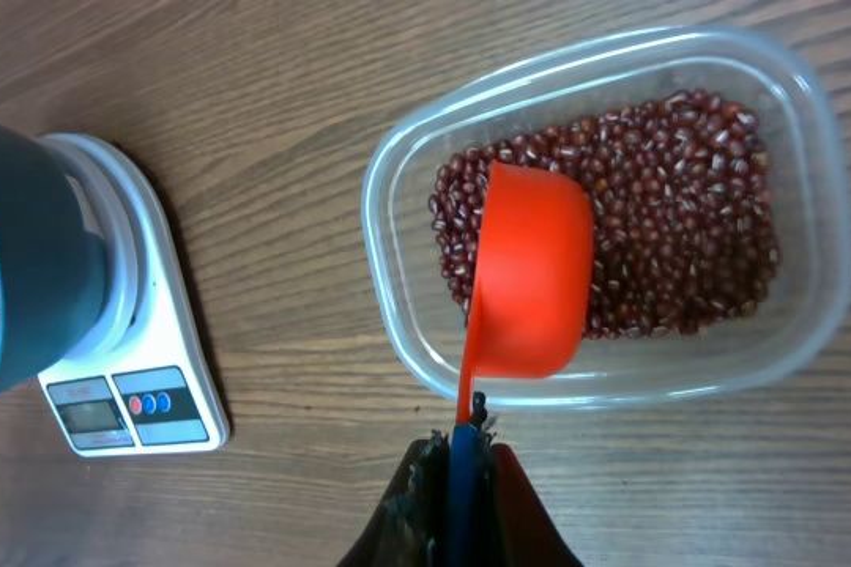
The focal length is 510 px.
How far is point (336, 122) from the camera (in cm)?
27.8
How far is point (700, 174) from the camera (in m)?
0.194
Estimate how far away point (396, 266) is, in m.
0.203
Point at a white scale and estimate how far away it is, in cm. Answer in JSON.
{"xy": [128, 388], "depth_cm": 34.2}
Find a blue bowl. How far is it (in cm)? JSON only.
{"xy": [48, 254], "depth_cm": 25.5}
